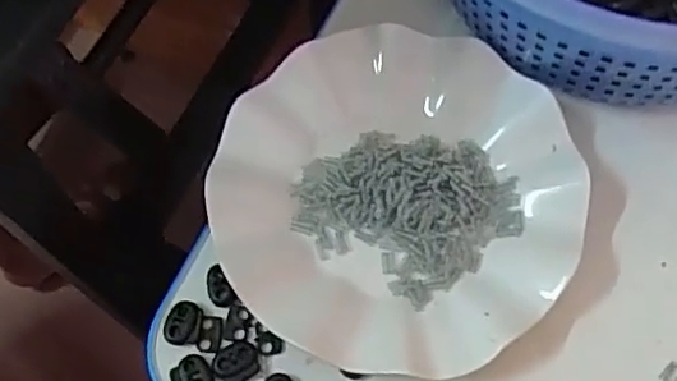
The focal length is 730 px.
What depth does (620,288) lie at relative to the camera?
35.9 cm

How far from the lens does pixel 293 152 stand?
39.3cm

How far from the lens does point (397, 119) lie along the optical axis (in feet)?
1.321

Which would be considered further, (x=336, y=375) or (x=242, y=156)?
(x=242, y=156)

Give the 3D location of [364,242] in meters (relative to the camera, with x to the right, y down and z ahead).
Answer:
(0.013, 0.026, 0.370)

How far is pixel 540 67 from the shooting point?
37.7 cm

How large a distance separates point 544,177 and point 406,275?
0.282ft

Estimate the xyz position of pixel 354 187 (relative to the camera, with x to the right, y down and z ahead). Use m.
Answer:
(0.008, -0.002, 0.376)

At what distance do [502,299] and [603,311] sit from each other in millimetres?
54

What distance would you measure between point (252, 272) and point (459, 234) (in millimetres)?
104

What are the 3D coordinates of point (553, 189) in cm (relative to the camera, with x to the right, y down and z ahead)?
(10.7, 0.0, 36.4)

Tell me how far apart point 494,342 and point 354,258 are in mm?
82

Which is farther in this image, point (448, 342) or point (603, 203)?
point (603, 203)

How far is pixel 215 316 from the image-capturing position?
36.0 cm

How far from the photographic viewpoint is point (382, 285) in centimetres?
35.8

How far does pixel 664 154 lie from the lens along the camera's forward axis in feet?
1.268

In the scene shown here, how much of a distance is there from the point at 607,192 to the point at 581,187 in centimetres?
3.1

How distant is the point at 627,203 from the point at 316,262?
164mm

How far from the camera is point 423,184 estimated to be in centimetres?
36.7

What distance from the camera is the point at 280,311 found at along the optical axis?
345 mm
